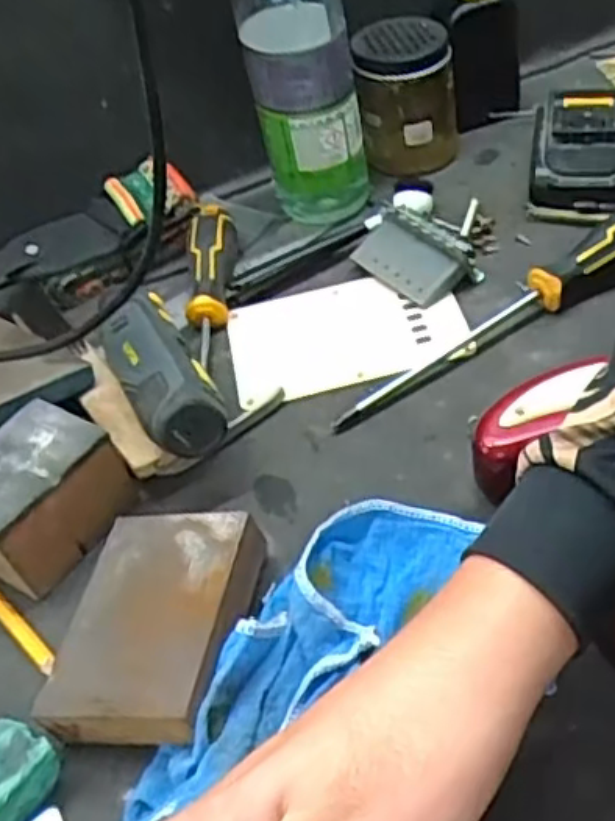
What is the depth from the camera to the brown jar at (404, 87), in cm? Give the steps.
Edge pixels: (396, 16), (420, 176)
Actual size parallel to the image plane ≈ 11.8 cm
Size in pixels = sqrt((420 - 396)^2 + (176 - 16)^2) = 162 px
Focal length ≈ 890 px
Distance from the camera = focal length * actual size / size in pixels = 890 * 11.8 / 162 = 64.8 cm
